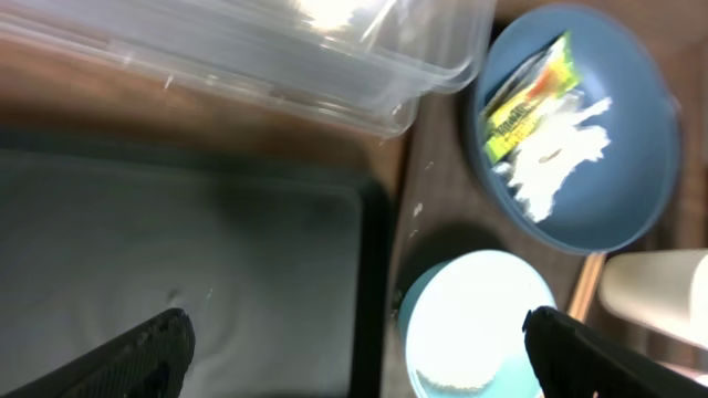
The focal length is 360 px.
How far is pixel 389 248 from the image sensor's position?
0.244m

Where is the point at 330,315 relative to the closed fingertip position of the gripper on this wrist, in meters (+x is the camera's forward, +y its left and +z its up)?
(0.167, 0.019, -0.051)

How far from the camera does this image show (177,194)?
23.9 centimetres

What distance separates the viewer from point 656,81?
31.3 cm

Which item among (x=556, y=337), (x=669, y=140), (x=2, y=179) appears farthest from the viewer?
(x=669, y=140)

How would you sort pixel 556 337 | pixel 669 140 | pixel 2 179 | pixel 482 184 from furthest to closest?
pixel 669 140 → pixel 482 184 → pixel 2 179 → pixel 556 337

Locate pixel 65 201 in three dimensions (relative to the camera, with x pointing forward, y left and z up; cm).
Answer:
(22.0, 18.0, -0.1)

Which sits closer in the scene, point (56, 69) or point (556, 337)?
point (556, 337)

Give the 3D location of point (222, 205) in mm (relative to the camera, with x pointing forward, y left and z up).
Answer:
(247, 92, -4)

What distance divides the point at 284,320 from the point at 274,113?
0.490 ft

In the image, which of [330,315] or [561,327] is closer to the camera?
[561,327]

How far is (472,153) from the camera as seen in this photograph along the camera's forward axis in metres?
0.275

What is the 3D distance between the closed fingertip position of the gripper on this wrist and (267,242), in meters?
0.170

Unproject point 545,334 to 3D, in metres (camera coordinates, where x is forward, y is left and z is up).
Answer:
(0.086, -0.045, -0.032)

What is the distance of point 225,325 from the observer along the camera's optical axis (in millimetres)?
240

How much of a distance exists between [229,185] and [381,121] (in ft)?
0.405

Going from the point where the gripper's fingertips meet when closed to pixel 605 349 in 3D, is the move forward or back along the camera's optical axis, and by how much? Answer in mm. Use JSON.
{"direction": "back", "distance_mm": 25}

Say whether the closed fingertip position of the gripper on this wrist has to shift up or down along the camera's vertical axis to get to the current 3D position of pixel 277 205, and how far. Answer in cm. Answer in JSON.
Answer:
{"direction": "up", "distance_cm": 3.0}

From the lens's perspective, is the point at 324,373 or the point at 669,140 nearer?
the point at 324,373

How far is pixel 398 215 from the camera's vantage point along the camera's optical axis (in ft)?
0.933

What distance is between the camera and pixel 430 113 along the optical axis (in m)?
0.300

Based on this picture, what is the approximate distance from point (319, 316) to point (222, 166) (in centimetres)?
12.5

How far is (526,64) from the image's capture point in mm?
319

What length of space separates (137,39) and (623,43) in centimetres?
38.7

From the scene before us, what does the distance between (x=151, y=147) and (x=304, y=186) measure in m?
0.102

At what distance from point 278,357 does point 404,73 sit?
20.3 cm

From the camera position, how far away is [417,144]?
0.966 feet
